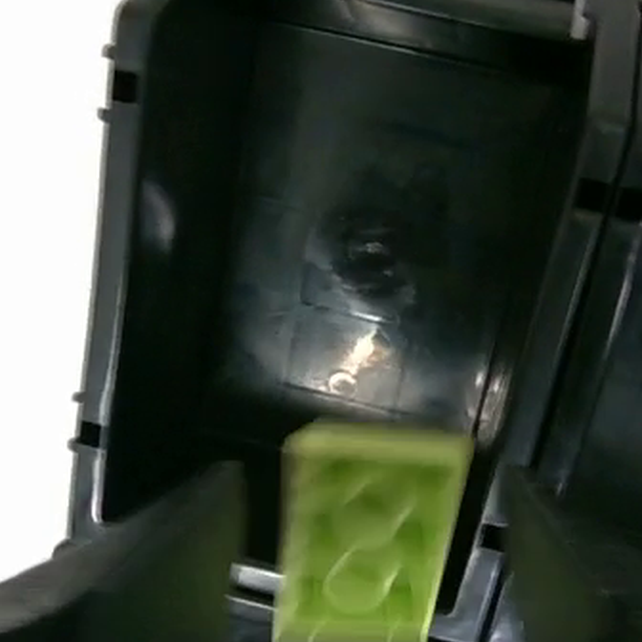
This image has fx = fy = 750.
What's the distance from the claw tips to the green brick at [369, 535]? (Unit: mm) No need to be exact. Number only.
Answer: 17
